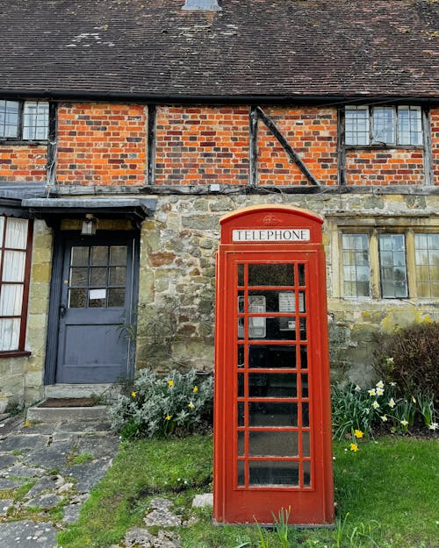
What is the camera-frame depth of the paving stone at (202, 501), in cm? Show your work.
Opposite edges: (192, 500), (213, 500)
Actual size parallel to the image plane: about 18.3 cm
Size in pixels = 213 - 192 = 21 px
Focal length: about 360 px
Depth = focal length * actual size / size in pixels = 360 * 18.3 / 21 = 313.7 cm
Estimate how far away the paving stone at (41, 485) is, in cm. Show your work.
Opposite edges: (27, 493), (57, 481)
Actual size parallel to the image plane: about 31.6 cm
Size in pixels = sqrt((57 - 27)^2 + (493 - 481)^2) = 32 px
Depth = focal length * actual size / size in pixels = 360 * 31.6 / 32 = 355.5 cm
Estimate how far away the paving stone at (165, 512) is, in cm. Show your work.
Opposite edges: (143, 518), (181, 519)
Actual size parallel to the image plane: about 32.1 cm
Size in pixels = sqrt((181 - 143)^2 + (519 - 518)^2) = 38 px
Depth = focal length * actual size / size in pixels = 360 * 32.1 / 38 = 304.1 cm
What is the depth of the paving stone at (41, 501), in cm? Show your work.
Opposite edges: (25, 506), (63, 497)
Actual size parallel to the image plane: about 36.5 cm
Size in pixels = sqrt((63 - 25)^2 + (506 - 497)^2) = 39 px
Depth = focal length * actual size / size in pixels = 360 * 36.5 / 39 = 336.9 cm
